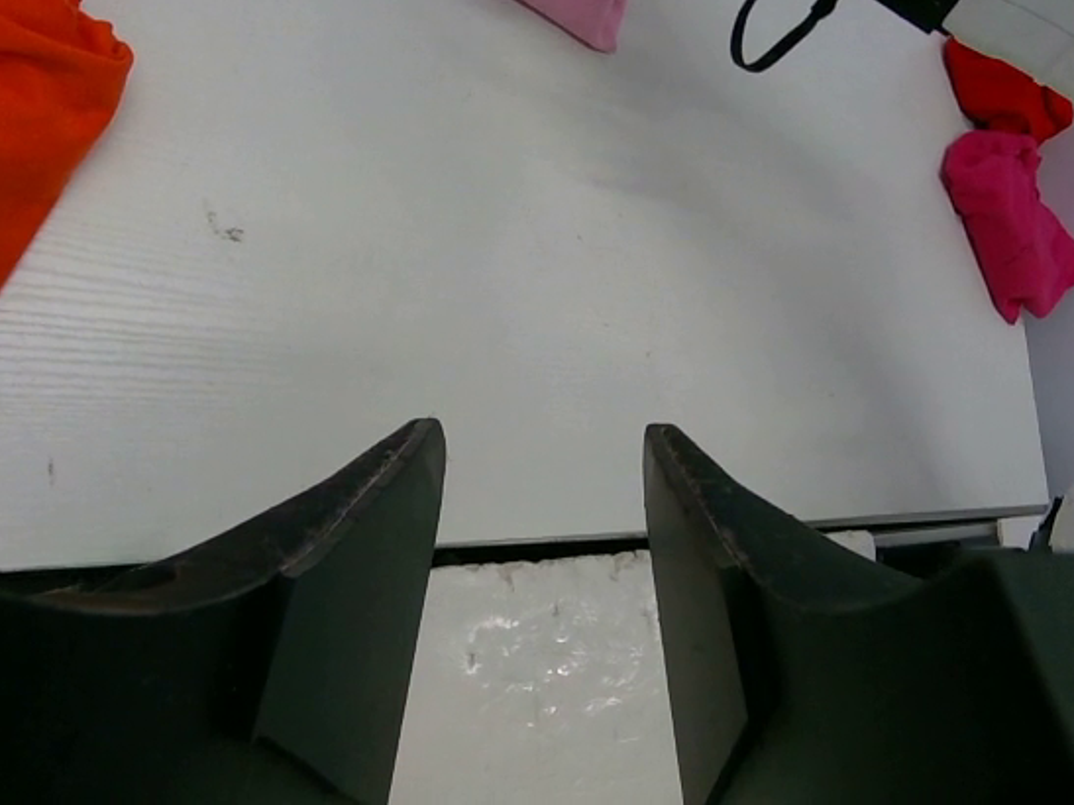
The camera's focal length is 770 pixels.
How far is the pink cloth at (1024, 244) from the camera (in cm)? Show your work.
True size ≈ 19.8 cm
Opposite edges: (975, 133), (1052, 307)
Size in pixels = √((1052 - 975)² + (307 - 133)²) = 190 px
Depth = focal length × true size / size in pixels = 770 × 19.8 / 190 = 80.2 cm
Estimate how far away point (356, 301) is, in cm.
36.5
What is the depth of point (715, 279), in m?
0.524
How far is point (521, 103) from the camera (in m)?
0.447
